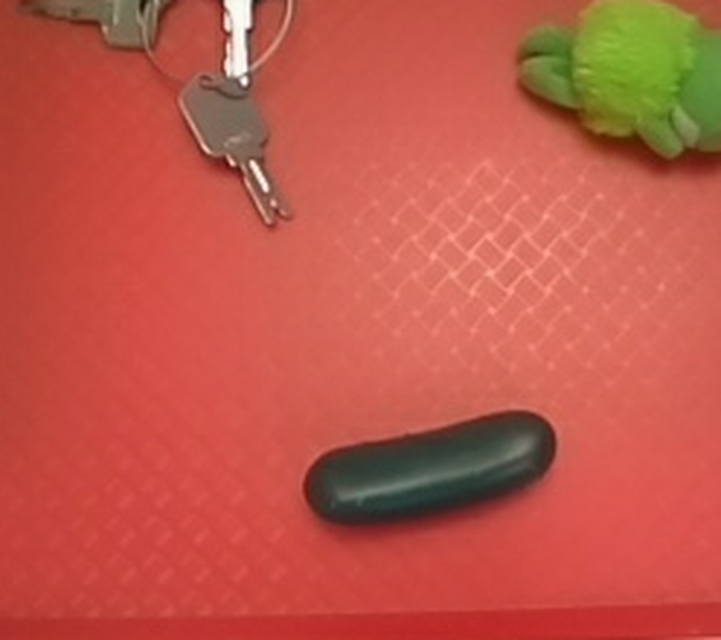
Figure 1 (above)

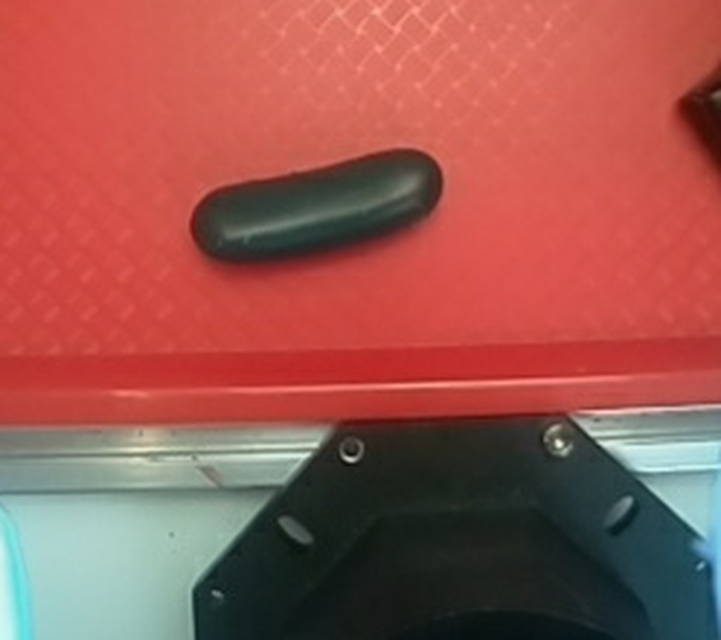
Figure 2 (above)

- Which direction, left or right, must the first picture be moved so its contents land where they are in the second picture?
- left
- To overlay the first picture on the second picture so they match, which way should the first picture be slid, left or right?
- left
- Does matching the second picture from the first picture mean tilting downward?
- yes
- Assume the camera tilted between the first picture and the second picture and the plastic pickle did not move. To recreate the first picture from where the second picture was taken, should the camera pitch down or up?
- up
